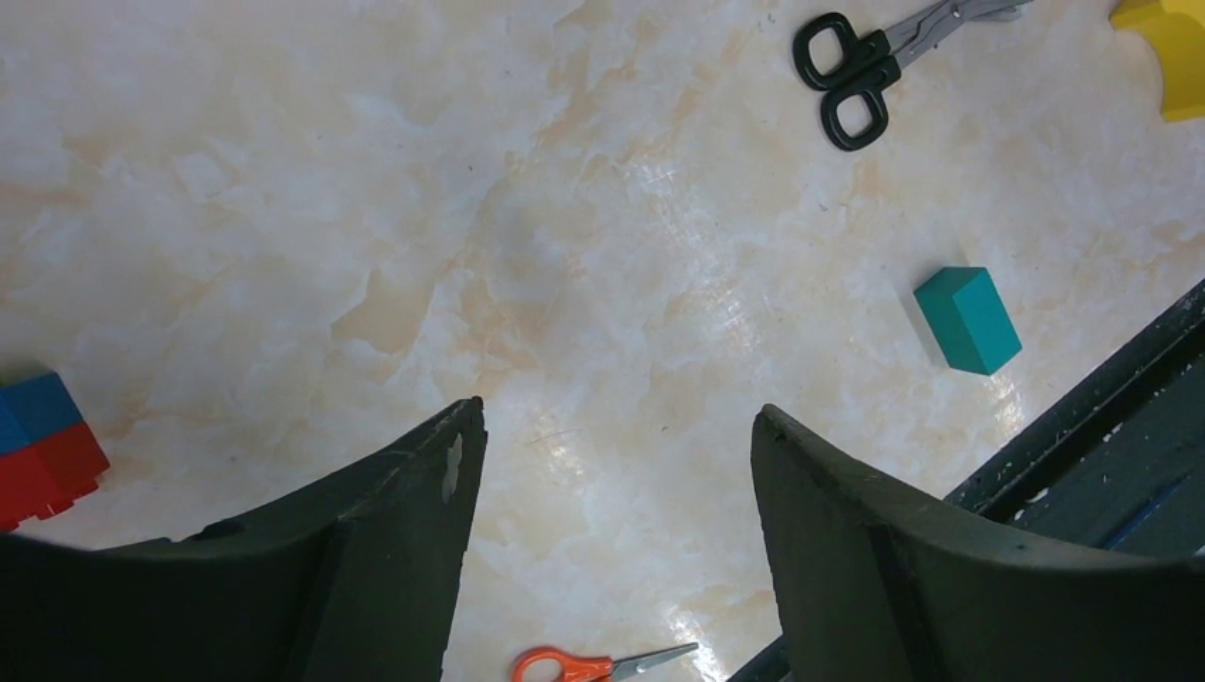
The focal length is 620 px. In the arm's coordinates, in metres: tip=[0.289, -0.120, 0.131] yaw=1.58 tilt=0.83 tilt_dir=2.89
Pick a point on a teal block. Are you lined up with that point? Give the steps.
Teal block: pixel (959, 301)
Where the gripper would land if lowered vertically: (539, 367)
Error right in the image ≈ 0.200 m
Error up in the image ≈ 0.027 m
Image right, in the arm's axes = (cos(yaw), sin(yaw)) = (cos(1.58), sin(1.58)) = (-0.009, 1.000)
Image up, in the arm's axes = (-sin(yaw), cos(yaw)) = (-1.000, -0.009)
Move = error right × image right + error up × image up = 0.200 × (-0.009, 1.000) + 0.027 × (-1.000, -0.009) = (-0.029, 0.200) m
New position = tip + move = (0.289, -0.120) + (-0.029, 0.200) = (0.260, 0.080) m
Length of the move = √((-0.029)² + 0.200²) = 0.202 m
Lined up (within 0.02 m)? 0.202 ≥ 0.02, so no
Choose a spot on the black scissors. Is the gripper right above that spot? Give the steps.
Black scissors: pixel (876, 56)
Where the gripper would land if lowered vertically: (539, 367)
Error right in the image ≈ 0.159 m
Error up in the image ≈ 0.143 m
Image right, in the arm's axes = (cos(yaw), sin(yaw)) = (cos(1.58), sin(1.58)) = (-0.009, 1.000)
Image up, in the arm's axes = (-sin(yaw), cos(yaw)) = (-1.000, -0.009)
Move = error right × image right + error up × image up = 0.159 × (-0.009, 1.000) + 0.143 × (-1.000, -0.009) = (-0.144, 0.158) m
New position = tip + move = (0.289, -0.120) + (-0.144, 0.158) = (0.145, 0.038) m
Length of the move = √((-0.144)² + 0.158²) = 0.214 m
Lined up (within 0.02 m)? 0.214 ≥ 0.02, so no
